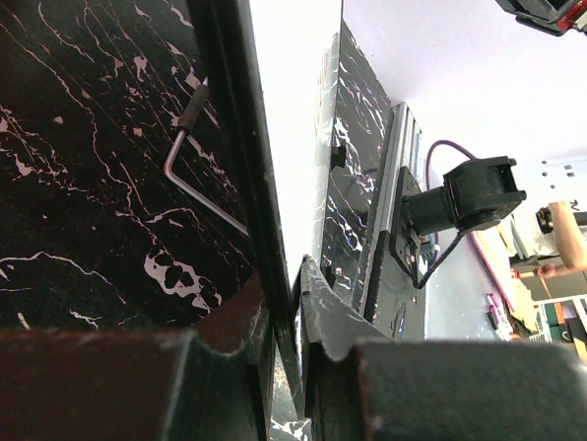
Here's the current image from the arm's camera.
Depth estimate for the spot at pixel (454, 159), please.
Answer: Roughly 0.851 meters from the viewpoint.
What depth would a depth sensor at the camera report for the spot at pixel (153, 160)?
Answer: 0.255 meters.
Does the spot at pixel (365, 271) fall at a range of less than 0.2 meters from the camera? (Y/N)
Answer: N.
Given the spot at pixel (363, 14) and the spot at pixel (26, 165), return the one closer to the camera.
Answer: I'd say the spot at pixel (26, 165).
what depth is the spot at pixel (171, 160) at
Answer: It's roughly 0.264 meters from the lens.
